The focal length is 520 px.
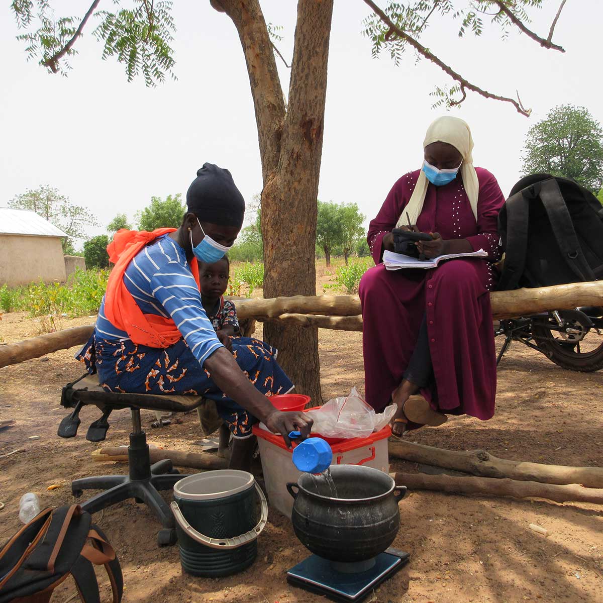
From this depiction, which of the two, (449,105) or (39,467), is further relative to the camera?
(449,105)

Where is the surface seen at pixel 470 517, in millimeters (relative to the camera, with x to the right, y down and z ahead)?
(825, 1056, 2547)

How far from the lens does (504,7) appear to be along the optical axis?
4.92m

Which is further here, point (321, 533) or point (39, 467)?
point (39, 467)

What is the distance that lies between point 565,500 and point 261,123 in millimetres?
3310

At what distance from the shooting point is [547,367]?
5.74m

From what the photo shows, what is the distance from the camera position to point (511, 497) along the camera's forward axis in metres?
2.73

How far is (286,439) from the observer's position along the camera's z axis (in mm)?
1938

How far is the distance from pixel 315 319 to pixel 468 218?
126cm

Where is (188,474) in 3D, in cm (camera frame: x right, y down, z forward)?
(-71, 108, 326)

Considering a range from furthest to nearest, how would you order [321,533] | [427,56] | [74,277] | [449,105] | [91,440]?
[74,277]
[449,105]
[427,56]
[91,440]
[321,533]

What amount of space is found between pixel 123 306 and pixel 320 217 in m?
43.1

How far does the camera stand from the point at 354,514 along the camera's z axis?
1924 mm

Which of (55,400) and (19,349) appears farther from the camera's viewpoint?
(55,400)

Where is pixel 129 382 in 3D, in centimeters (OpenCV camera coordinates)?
(-85, 40, 257)

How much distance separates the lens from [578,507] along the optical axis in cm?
261

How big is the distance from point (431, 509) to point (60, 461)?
8.29 ft

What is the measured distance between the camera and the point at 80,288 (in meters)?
12.8

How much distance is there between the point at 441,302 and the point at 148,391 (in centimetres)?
161

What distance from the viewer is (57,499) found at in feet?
9.81

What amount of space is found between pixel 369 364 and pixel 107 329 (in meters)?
1.48

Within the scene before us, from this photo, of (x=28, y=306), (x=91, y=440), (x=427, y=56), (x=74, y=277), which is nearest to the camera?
(x=91, y=440)

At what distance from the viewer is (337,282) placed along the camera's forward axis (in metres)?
16.7
